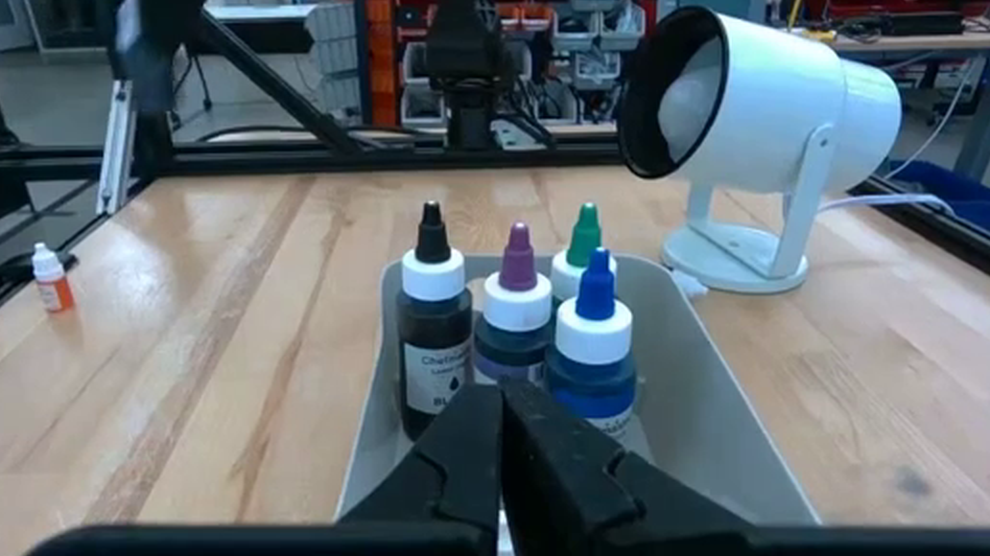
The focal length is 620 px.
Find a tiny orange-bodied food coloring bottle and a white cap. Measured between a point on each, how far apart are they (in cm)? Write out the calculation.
Tiny orange-bodied food coloring bottle: pixel (47, 267), depth ≈ 42.4 cm
White cap: pixel (593, 342), depth ≈ 22.2 cm
Difference across the image ≈ 32.5 cm
Depth difference = 42.4 - 22.2 = 20.2 cm
Straight-line distance = √(difference across the image² + depth difference²) = √(32.5² + 20.2²) = 38.3 cm
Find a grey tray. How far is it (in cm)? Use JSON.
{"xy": [699, 434], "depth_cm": 24.9}
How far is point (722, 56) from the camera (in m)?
0.39
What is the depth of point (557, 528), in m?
0.07
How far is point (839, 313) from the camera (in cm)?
41.1
